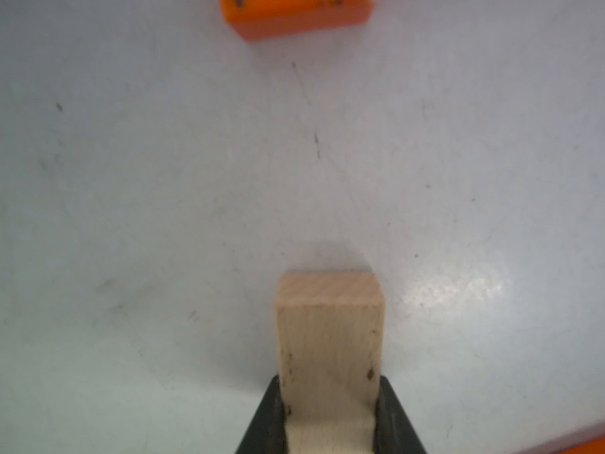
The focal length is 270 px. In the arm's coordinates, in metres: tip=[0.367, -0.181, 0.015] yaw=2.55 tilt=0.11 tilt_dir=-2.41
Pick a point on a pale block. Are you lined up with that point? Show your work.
Pale block: at (330, 328)
Spot straight below the gripper: (326, 388)
Offset right in the picture ≈ 0.000 m
Offset up in the picture ≈ 0.035 m
Picture right, in the arm's axes = (cos(yaw), sin(yaw)) = (cos(2.55), sin(2.55)) = (-0.830, 0.558)
Picture up, in the arm's axes = (-sin(yaw), cos(yaw)) = (-0.558, -0.830)
Move = offset right × picture right + offset up × picture up = 0.000 × (-0.830, 0.558) + 0.035 × (-0.558, -0.830) = (-0.020, -0.029) m
Target = tip + move = (0.367, -0.181) + (-0.020, -0.029) = (0.347, -0.210) m
Length of the move = √((-0.020)² + (-0.029)²) = 0.035 m
Lined up (within 0.02 m)? 0.035 ≥ 0.02, so no
